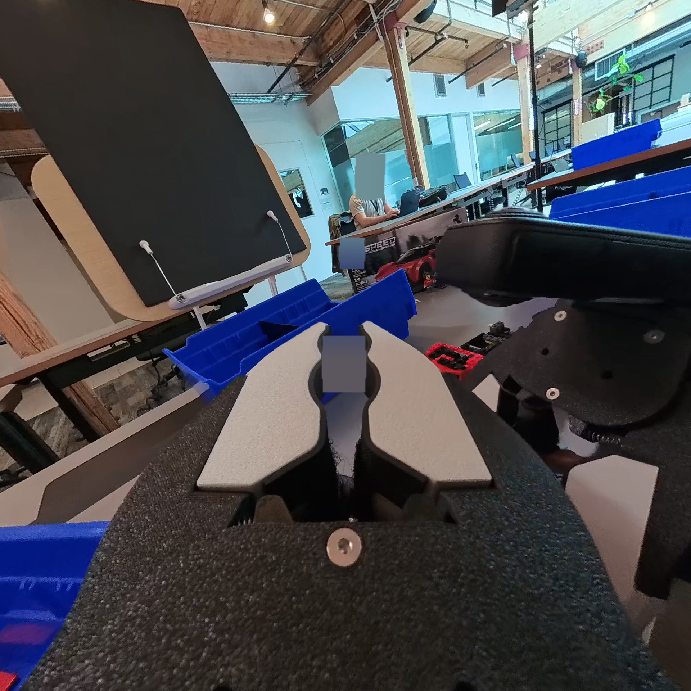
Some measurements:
How far does the camera sit from the spot at [80, 177]? No need to be exact. Answer: 38cm.
Depth reading at the spot at [109, 174]? No need to be exact. Answer: 39cm.
Determine the distance from the spot at [64, 406] to the spot at [464, 608]. No need to be exact. Answer: 203cm.
Find the depth of the spot at [464, 608]. No need to be exact. Answer: 4cm.
Next, the distance between the spot at [60, 423] and the spot at [658, 541]. No need to be exact. Answer: 395cm.
If I'm looking through this camera, how far away is the spot at [64, 406]? No need to be exact. Answer: 146cm.
I'm trying to tell which is farther from the camera, the spot at [658, 541] or the spot at [60, 423]. Answer: The spot at [60, 423].
Give me the range from the camera to the spot at [671, 227]. No need to be exact. Answer: 31cm.
